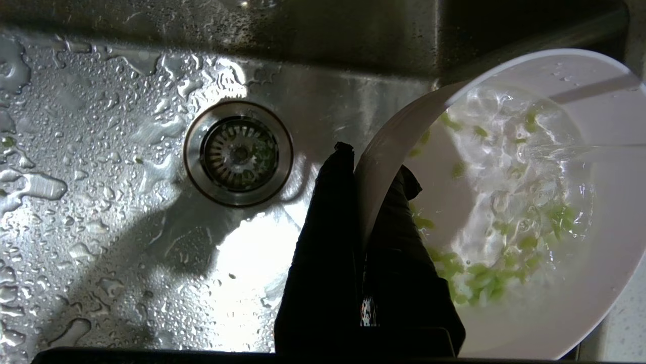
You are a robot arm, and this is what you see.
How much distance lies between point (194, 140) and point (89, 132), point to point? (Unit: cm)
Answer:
About 9.8 centimeters
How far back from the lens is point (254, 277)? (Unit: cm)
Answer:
About 38.7 centimeters
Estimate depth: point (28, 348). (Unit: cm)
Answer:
About 33.5 centimeters
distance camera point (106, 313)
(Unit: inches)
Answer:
About 13.8 inches
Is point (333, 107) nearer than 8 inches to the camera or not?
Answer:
Nope
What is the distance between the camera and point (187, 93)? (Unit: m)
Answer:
About 0.341 meters
